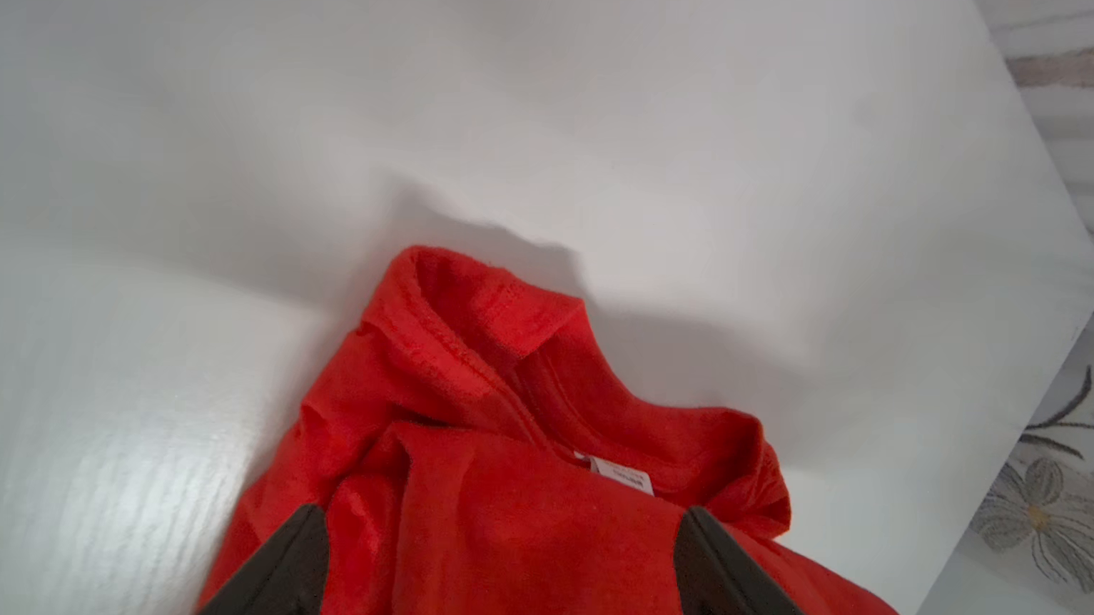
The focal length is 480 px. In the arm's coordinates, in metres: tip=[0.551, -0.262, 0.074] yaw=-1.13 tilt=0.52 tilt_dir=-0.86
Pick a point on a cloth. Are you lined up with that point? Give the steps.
Cloth: at (509, 573)
Going straight down, the gripper lands at: (419, 428)
Offset right in the picture: about 0.010 m
Offset up in the picture: about -0.025 m
Picture right, in the arm's axes = (cos(yaw), sin(yaw)) = (cos(-1.13), sin(-1.13)) = (0.427, -0.904)
Picture up, in the arm's axes = (-sin(yaw), cos(yaw)) = (0.904, 0.427)
Move = offset right * picture right + offset up * picture up = 0.010 * (0.427, -0.904) + (-0.025) * (0.904, 0.427) = (-0.018, -0.020) m
Goal = tip + move = (0.551, -0.262) + (-0.018, -0.020) = (0.533, -0.282) m
Length of the move = sqrt((-0.018)^2 + (-0.020)^2) = 0.027 m
Lined up (within 0.02 m)? 0.027 >= 0.02, so no
